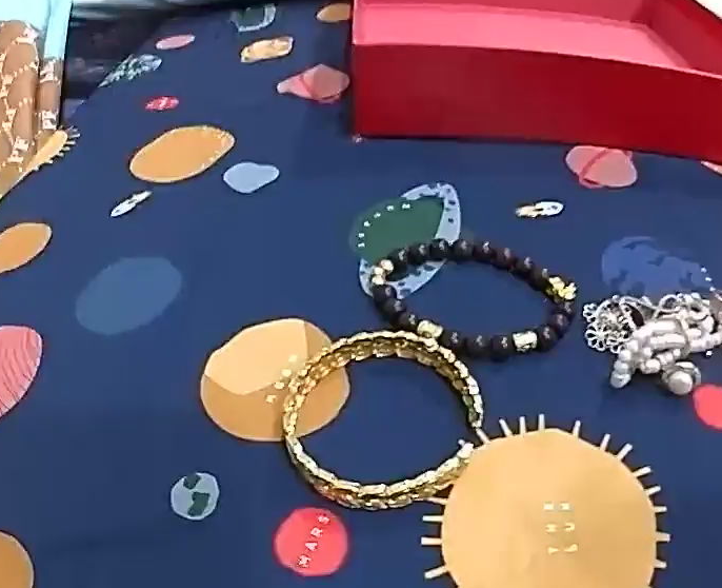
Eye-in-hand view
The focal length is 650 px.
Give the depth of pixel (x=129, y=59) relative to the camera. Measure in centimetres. Close to 43.9 centimetres.
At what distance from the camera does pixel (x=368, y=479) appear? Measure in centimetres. Approximately 17.3 centimetres.
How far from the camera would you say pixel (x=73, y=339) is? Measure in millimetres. Approximately 216 millimetres.
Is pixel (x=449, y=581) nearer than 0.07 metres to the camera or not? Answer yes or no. No
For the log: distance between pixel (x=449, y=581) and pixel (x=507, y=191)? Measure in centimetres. Around 18.0 centimetres, point to point.
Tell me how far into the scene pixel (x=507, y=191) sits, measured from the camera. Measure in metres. It's roughly 0.279 metres from the lens.
